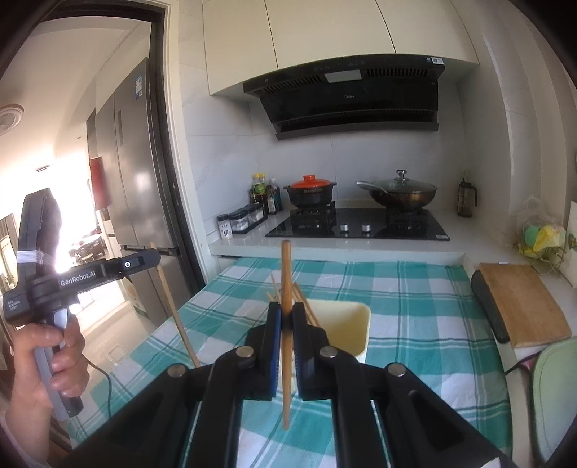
> Farther one, the spot at pixel (164, 182) or the spot at pixel (232, 234)?
the spot at pixel (232, 234)
> camera-to-spot at pixel (215, 226) minus camera-to-spot at pixel (295, 264)?
about 8.6 inches
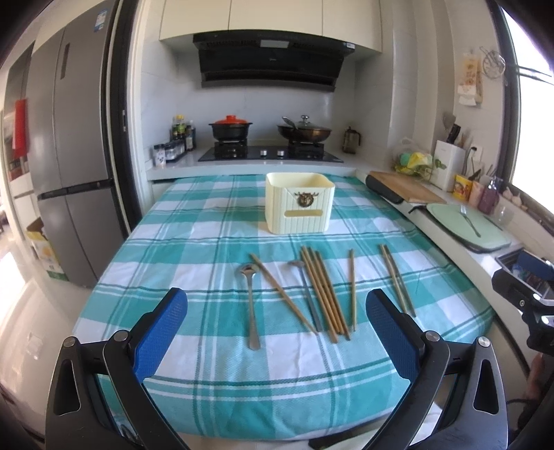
> Farther one, the spot at pixel (161, 108) or the spot at pixel (201, 109)?
the spot at pixel (201, 109)
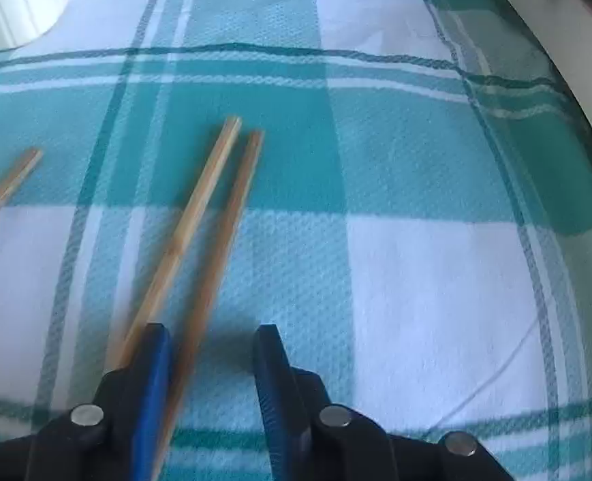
> Farther one, the spot at pixel (330, 187) or the spot at pixel (94, 316)?
the spot at pixel (330, 187)
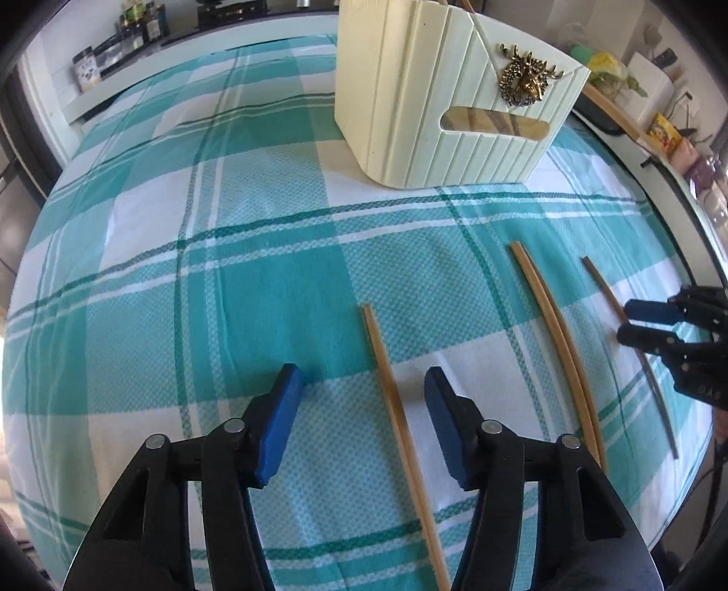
> Farther one, the spot at pixel (230, 116) or the spot at pixel (495, 131)?
the spot at pixel (230, 116)
